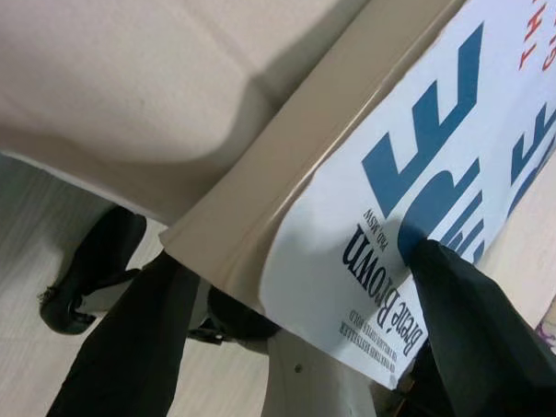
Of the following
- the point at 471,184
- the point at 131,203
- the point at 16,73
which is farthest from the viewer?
the point at 471,184

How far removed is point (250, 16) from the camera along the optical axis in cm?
7.8

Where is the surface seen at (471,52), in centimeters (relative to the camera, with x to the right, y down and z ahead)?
(4.6, -3.7, 8.9)

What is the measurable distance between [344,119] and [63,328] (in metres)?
0.516

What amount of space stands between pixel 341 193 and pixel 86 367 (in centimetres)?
5.9

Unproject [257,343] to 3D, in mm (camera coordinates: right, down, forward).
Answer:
(-16, 102, 280)

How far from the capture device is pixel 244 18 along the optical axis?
7.8cm

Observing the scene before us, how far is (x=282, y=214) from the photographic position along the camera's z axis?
69 mm

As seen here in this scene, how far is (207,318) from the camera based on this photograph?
323 mm

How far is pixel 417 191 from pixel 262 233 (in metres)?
0.048

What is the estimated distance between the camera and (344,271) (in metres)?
0.091

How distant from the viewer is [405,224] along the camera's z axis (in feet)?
0.322

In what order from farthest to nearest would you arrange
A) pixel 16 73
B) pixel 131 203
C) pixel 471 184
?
pixel 471 184
pixel 131 203
pixel 16 73

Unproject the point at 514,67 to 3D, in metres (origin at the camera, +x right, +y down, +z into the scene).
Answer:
(0.067, -0.040, 0.106)

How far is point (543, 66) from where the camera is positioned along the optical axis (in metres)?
0.119

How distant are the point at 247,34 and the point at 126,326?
2.56 inches

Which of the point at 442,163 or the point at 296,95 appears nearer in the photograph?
the point at 296,95

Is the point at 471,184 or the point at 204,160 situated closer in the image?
the point at 204,160

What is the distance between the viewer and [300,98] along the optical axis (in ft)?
0.251

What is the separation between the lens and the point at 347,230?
3.26 inches

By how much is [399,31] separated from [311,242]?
0.047 m

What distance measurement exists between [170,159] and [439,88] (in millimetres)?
64
